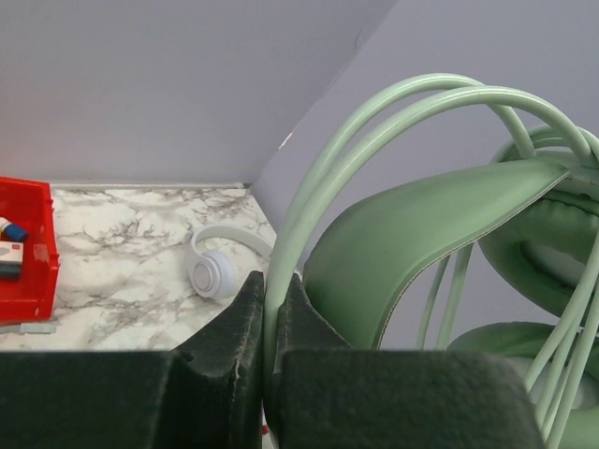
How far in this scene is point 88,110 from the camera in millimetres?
579

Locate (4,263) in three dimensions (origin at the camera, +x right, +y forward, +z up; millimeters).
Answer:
(-373, 503, -49)

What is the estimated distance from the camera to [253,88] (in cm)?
72.6

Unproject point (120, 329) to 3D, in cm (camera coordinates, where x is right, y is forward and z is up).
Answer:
(-25.1, 56.1, -14.8)

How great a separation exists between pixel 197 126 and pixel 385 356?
2.452 feet

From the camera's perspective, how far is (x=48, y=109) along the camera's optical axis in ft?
1.784

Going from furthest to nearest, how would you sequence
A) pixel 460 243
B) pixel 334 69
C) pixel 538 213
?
pixel 334 69 > pixel 538 213 > pixel 460 243

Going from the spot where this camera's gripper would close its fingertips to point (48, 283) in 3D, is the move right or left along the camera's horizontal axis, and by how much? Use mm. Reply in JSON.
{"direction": "left", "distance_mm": 291}

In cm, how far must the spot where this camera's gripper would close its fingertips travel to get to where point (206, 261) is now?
52.4

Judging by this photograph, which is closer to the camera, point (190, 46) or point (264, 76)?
point (190, 46)

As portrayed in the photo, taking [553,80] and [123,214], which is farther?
[123,214]

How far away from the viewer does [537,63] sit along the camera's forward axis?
602 mm

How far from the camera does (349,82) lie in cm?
80.8

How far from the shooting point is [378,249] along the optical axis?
0.419ft

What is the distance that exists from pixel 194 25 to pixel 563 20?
52.2cm

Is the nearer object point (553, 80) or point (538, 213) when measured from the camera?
point (538, 213)

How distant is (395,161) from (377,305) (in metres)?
0.680

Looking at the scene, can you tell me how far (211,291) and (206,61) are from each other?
360mm

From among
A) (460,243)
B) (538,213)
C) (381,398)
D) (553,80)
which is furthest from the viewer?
(553,80)

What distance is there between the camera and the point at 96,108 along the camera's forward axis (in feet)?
1.918

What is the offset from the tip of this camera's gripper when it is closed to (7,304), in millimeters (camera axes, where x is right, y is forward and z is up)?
(-324, 305, -71)

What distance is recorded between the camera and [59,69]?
0.508 meters

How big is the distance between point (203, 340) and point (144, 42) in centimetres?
56.3

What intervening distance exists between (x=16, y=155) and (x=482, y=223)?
65.1 centimetres

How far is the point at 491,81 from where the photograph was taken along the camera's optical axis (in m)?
0.644

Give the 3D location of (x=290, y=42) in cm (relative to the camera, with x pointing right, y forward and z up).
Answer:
(-1.5, 68.4, 30.7)

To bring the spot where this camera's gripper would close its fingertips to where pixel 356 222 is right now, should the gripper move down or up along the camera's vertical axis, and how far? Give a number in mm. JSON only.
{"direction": "up", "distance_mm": 21}
